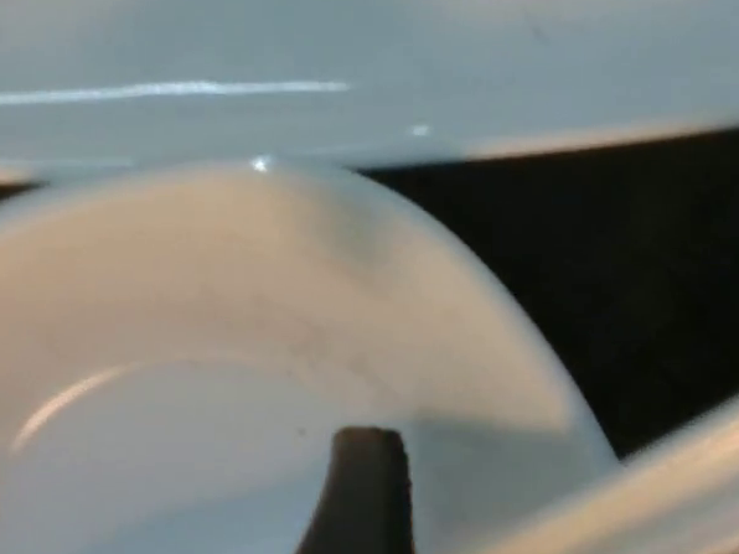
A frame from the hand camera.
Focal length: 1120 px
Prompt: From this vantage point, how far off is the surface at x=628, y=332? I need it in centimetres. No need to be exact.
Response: 16 centimetres

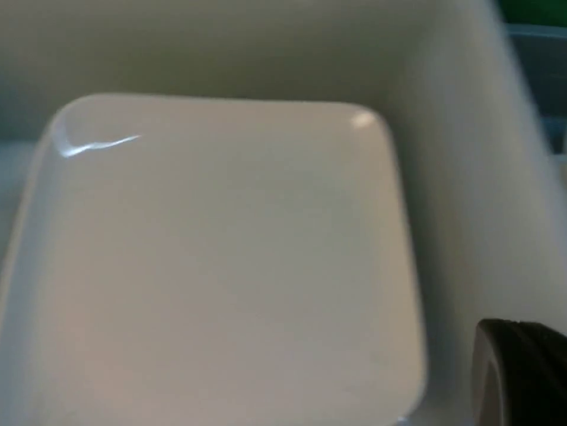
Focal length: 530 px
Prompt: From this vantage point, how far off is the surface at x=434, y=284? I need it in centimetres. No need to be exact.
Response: 39 centimetres

